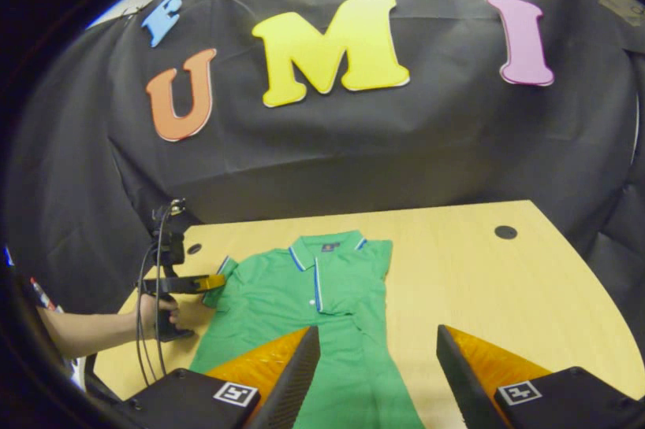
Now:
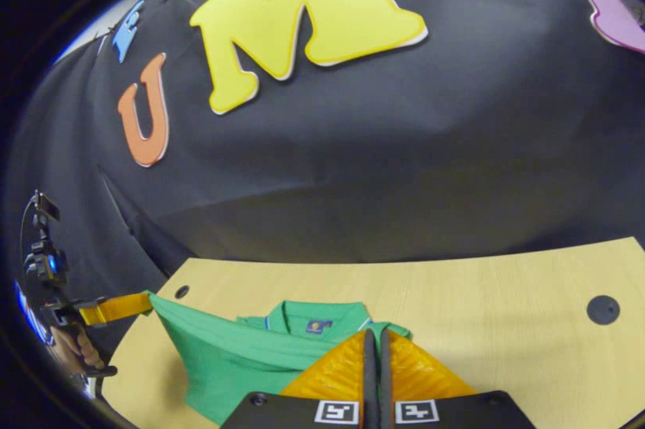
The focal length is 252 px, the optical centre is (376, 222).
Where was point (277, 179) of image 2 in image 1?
[305, 153]
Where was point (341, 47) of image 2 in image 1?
[364, 82]
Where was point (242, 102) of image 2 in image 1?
[290, 102]
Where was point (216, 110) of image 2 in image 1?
[267, 104]
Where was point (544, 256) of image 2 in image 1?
[467, 206]
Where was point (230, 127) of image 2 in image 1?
[273, 116]
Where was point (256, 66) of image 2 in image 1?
[306, 81]
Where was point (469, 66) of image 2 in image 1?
[427, 100]
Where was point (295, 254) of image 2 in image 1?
[302, 209]
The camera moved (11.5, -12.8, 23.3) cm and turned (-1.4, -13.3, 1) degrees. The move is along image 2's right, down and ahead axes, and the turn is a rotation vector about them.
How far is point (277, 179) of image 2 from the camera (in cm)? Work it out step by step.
Match in image 1: (305, 153)
Lens distortion: too large to triangulate
Estimated depth ≈ 36.6 cm
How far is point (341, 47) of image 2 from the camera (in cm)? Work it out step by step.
Match in image 1: (364, 82)
Lens distortion: too large to triangulate
Estimated depth ≈ 23.0 cm
